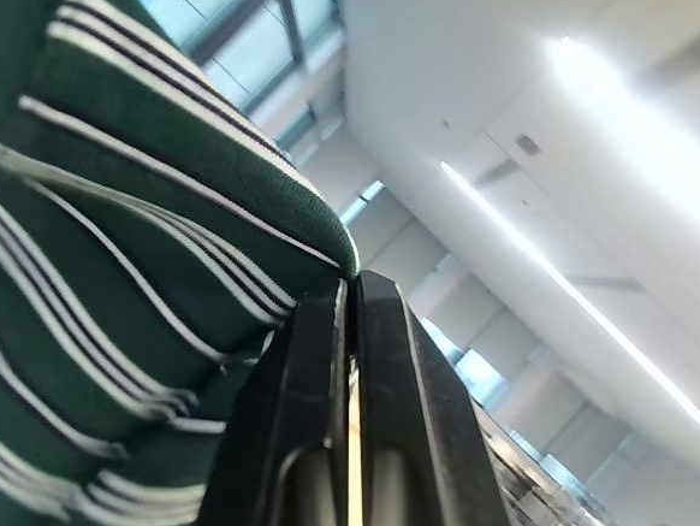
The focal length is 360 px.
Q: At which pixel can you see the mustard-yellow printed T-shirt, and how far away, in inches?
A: This image doesn't seem to have a mustard-yellow printed T-shirt in it.
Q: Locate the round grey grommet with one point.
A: I can't find the round grey grommet in this picture.
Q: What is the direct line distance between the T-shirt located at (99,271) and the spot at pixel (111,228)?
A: 0.5 inches
